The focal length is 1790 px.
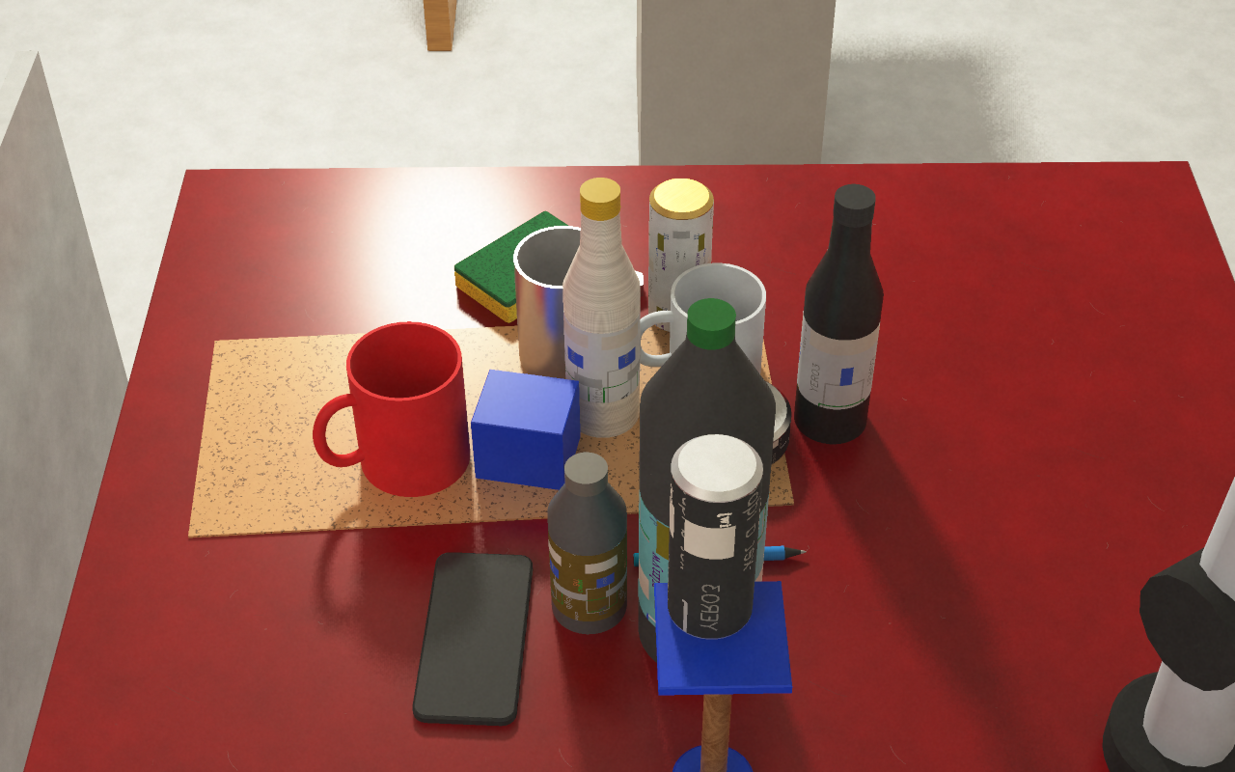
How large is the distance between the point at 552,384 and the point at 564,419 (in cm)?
4.0

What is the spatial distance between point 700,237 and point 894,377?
20.5cm

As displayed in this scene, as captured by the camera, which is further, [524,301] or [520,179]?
[520,179]

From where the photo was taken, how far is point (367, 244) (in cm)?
163.5

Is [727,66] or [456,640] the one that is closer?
[456,640]

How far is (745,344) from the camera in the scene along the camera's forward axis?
4.755ft

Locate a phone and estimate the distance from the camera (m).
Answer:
(474, 640), 1.300 m

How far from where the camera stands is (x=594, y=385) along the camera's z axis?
1414mm

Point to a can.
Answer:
[676,236]

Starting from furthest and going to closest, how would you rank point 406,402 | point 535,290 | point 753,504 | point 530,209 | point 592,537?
point 530,209 → point 535,290 → point 406,402 → point 592,537 → point 753,504

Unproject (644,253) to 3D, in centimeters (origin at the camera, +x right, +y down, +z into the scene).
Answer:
(2.5, -12.1, 162.4)

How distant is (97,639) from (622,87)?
2.11 metres

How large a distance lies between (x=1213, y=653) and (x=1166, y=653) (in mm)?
45

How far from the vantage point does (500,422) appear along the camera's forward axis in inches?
54.22

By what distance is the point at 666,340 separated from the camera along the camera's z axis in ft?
5.04

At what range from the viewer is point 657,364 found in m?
1.49

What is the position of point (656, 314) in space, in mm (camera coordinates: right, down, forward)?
(32, -58, 1451)

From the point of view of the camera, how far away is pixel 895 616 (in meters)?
1.32

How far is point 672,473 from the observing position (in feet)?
3.36
